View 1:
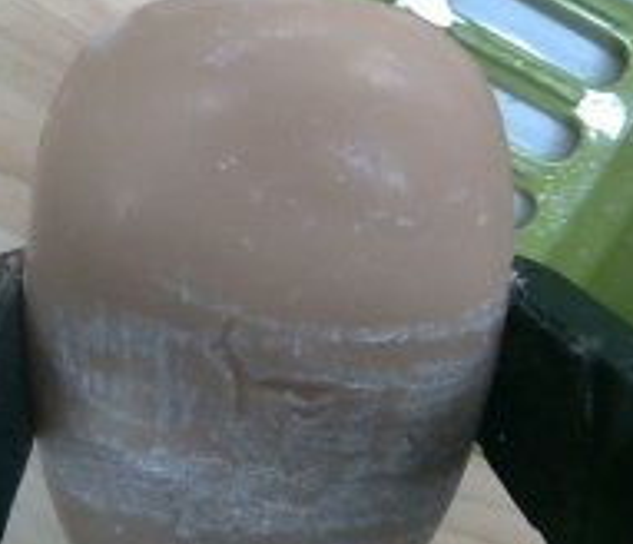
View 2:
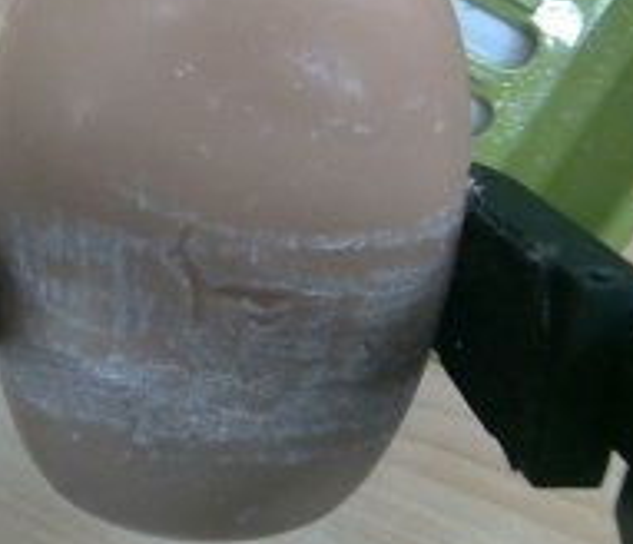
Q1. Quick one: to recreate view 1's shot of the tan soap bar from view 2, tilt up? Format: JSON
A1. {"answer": "yes"}

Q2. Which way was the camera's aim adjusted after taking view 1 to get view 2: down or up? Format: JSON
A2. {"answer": "down"}

